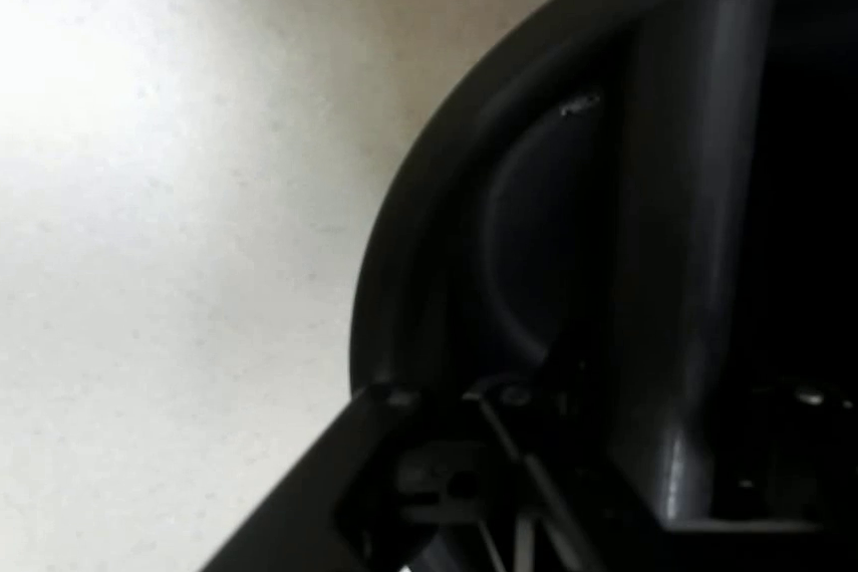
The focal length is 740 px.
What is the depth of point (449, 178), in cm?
13.8
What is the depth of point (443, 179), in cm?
13.8
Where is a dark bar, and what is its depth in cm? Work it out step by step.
Location: (699, 38)
Edges: (616, 243), (737, 257)
Size in the image = √((737 - 616)² + (257 - 243)²) = 122 px
True size ≈ 2.1 cm
Distance = focal length × true size / size in the image = 740 × 2.1 / 122 = 12.7 cm
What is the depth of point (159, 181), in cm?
27.9
